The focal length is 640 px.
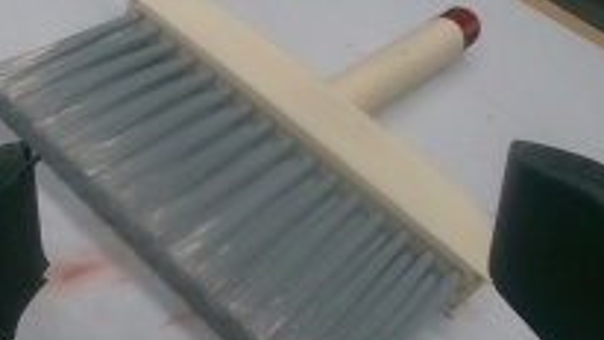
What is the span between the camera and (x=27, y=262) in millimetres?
90

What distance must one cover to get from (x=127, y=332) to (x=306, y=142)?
0.286ft

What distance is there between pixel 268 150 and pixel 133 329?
0.246 ft

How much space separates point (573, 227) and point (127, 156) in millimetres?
133

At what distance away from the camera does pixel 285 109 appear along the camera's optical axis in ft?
0.712

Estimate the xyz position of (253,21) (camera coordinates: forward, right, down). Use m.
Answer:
(0.296, -0.023, -0.069)

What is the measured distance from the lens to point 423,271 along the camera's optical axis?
7.89 inches

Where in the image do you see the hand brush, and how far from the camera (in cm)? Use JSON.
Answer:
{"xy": [256, 162], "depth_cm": 20.5}

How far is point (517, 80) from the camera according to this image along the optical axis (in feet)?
1.190

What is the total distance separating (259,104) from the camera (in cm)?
21.9

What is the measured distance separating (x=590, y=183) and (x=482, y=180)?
7.67 inches

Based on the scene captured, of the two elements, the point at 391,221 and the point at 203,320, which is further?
the point at 391,221

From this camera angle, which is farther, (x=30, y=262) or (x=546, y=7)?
(x=546, y=7)

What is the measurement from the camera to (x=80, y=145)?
7.28 inches

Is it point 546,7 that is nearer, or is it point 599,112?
point 599,112

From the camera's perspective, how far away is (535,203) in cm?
9.7

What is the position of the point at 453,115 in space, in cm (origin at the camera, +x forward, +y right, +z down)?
(30.8, 6.9, -2.5)

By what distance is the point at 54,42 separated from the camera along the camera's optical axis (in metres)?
0.207
